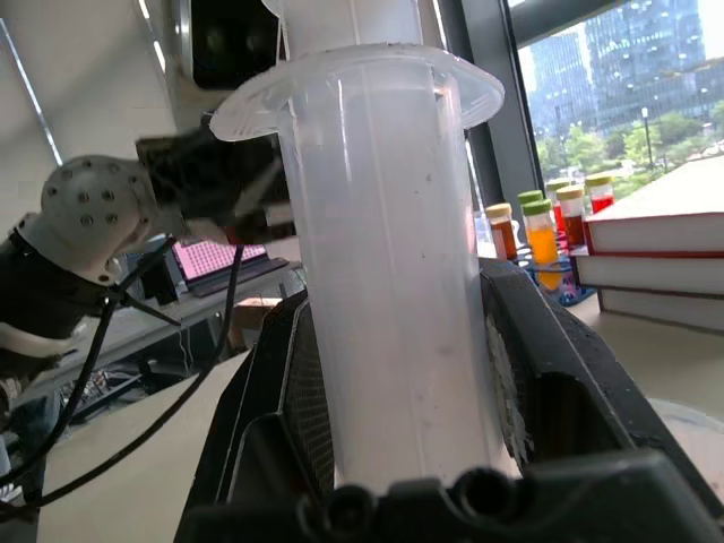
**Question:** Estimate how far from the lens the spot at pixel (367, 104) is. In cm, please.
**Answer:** About 7.4 centimeters.

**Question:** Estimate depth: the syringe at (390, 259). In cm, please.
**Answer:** About 7.7 centimeters.

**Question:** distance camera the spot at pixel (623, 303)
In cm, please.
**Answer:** About 41.6 centimeters.

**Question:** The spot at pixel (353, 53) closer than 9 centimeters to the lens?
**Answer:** Yes.

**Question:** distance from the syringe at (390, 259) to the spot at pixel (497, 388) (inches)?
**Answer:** About 1.2 inches.

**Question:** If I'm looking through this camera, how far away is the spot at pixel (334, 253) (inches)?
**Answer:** About 3.1 inches.

